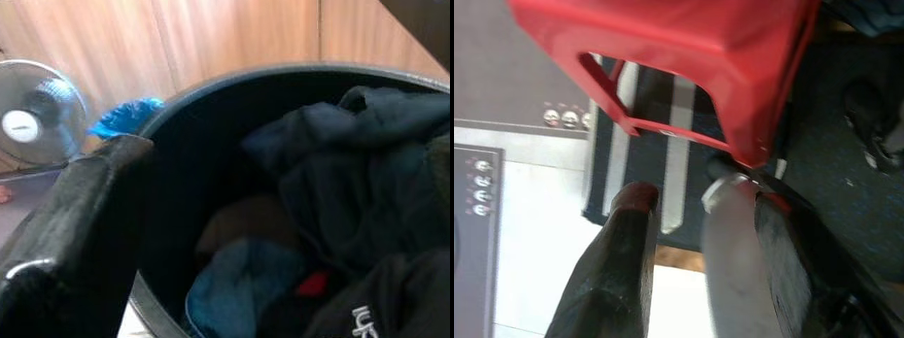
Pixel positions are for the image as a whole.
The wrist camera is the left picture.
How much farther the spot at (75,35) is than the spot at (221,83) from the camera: seventy-six centimetres.
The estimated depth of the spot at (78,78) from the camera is one hundred twenty-two centimetres.
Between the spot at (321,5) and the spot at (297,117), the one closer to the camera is the spot at (297,117).
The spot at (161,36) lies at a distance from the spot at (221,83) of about eighty-four centimetres.
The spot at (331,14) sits ninety-nine centimetres from the camera.
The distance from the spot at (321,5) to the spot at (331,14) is nine centimetres.
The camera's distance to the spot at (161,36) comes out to one hundred thirteen centimetres.
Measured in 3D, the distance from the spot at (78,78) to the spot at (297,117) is one hundred three centimetres.
